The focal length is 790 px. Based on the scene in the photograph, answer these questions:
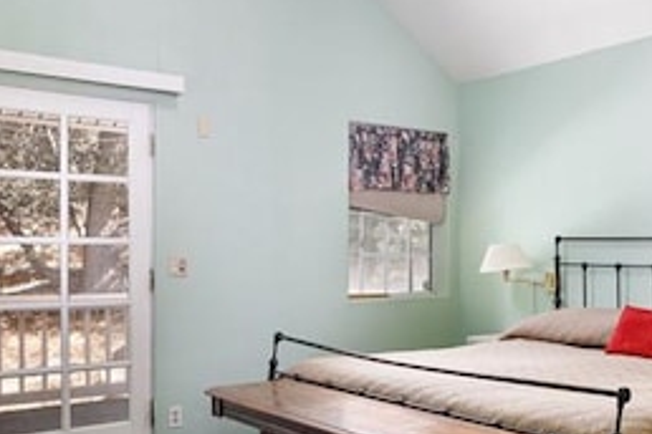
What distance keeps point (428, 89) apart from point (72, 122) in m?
2.24

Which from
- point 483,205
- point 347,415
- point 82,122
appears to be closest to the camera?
point 347,415

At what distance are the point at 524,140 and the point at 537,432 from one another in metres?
2.99

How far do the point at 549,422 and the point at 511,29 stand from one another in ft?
10.0

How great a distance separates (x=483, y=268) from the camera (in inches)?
180

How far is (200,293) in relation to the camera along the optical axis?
428 cm

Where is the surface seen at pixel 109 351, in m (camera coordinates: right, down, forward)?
(-1.05, 0.68, 4.06)

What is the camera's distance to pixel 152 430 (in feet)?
13.5

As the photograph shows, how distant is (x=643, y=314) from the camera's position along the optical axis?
3.48m

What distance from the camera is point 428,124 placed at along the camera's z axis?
520 cm

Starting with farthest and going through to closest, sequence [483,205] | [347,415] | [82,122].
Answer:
[483,205]
[82,122]
[347,415]

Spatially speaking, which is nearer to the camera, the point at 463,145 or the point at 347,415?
the point at 347,415

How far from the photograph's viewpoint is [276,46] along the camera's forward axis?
458 cm

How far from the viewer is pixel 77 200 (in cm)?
403

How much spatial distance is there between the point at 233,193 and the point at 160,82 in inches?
26.6

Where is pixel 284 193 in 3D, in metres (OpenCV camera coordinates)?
(-0.21, -0.13, 4.57)

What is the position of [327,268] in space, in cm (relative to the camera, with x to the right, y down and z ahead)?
(3, 32, 471)

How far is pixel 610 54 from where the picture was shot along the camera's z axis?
429cm

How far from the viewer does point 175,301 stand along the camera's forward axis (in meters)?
4.20

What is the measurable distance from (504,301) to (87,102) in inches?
106

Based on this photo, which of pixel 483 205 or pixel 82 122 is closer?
pixel 82 122

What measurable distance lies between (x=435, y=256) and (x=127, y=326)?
2.12m

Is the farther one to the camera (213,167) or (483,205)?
(483,205)
